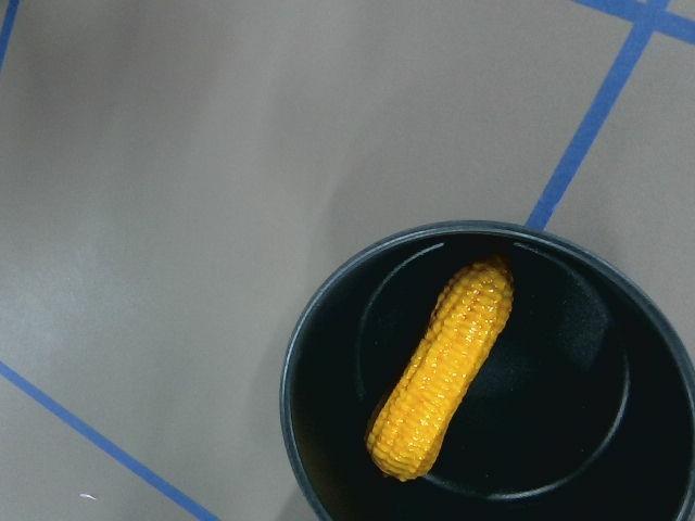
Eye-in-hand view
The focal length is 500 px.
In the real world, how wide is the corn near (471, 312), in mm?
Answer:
~31 mm
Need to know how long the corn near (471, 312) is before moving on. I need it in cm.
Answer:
~12.9 cm
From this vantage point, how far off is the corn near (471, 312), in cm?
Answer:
~24.8 cm
